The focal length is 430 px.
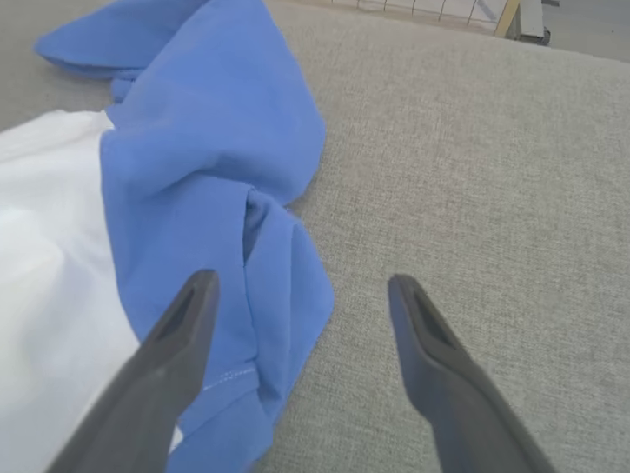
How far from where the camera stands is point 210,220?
0.479 feet

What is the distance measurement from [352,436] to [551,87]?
23.3 cm

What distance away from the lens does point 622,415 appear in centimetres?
16.6

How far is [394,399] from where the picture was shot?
0.17 metres

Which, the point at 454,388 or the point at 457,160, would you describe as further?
the point at 457,160

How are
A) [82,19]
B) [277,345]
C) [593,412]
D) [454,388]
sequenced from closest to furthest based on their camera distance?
[454,388] < [277,345] < [593,412] < [82,19]

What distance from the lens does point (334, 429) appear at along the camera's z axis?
0.16 m

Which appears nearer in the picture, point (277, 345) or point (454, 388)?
point (454, 388)

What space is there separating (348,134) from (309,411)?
0.14 m

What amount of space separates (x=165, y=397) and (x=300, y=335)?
8.9 centimetres

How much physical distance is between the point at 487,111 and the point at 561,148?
0.04 meters

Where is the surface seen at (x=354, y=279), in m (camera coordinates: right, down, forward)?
(0.018, 0.019, 0.188)

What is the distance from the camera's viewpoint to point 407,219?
206 millimetres

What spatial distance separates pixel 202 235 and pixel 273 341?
1.71 inches

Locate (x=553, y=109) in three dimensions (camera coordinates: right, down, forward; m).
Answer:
(0.137, -0.072, 0.252)

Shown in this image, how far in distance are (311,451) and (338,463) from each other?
10mm

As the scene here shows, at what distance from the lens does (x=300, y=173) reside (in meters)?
0.19

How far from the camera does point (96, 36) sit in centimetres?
22.8

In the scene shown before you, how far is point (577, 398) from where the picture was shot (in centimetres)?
16.8

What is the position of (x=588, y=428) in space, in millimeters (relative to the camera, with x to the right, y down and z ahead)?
(102, 71, 163)

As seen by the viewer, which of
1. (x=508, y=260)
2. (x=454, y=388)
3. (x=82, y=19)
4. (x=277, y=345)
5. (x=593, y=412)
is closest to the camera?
(x=454, y=388)

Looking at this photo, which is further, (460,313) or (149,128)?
(460,313)

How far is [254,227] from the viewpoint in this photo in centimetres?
15.0
